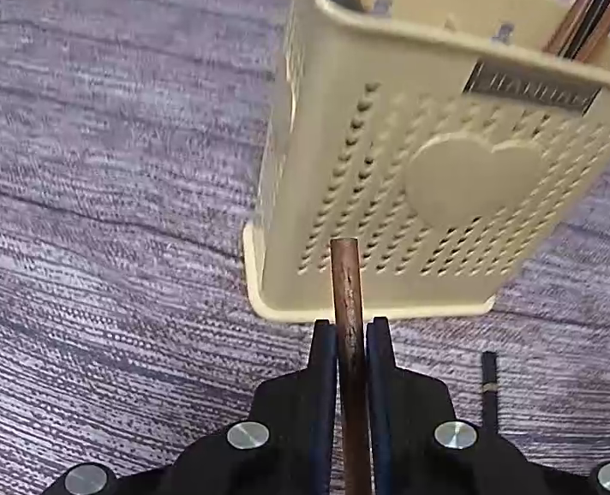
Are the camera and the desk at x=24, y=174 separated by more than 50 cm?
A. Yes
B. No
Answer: B.
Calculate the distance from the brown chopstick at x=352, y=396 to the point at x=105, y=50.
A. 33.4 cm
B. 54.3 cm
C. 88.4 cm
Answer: A.
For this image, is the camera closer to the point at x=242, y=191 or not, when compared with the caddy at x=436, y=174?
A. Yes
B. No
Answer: B.
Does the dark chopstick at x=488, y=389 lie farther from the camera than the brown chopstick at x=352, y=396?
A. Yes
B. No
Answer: A.
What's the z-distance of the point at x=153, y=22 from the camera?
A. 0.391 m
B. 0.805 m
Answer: A.
